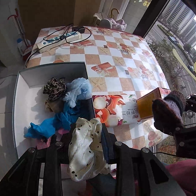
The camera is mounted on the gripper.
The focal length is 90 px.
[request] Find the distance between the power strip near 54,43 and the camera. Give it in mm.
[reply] It's roughly 339mm from the lens.
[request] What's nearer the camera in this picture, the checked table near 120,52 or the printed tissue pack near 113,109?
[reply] The printed tissue pack is in front.
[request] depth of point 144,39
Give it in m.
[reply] Estimated at 0.610m.
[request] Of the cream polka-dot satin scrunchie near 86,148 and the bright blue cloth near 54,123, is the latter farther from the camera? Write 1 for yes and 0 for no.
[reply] 1
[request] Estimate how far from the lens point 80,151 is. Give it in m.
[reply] 0.075m from the camera.
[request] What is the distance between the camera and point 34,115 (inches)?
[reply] Approximately 9.7in.
